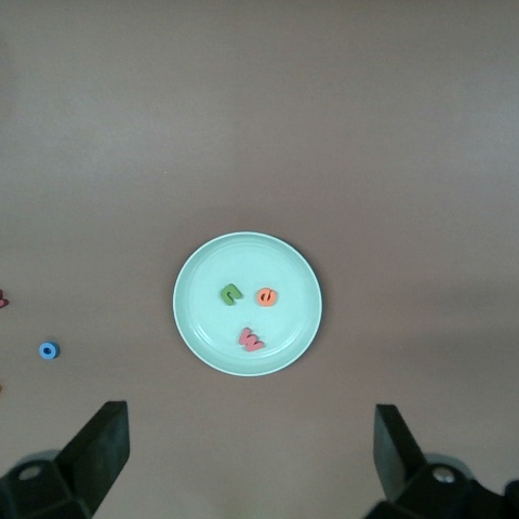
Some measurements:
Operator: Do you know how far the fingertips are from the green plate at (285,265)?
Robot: 40.7 cm
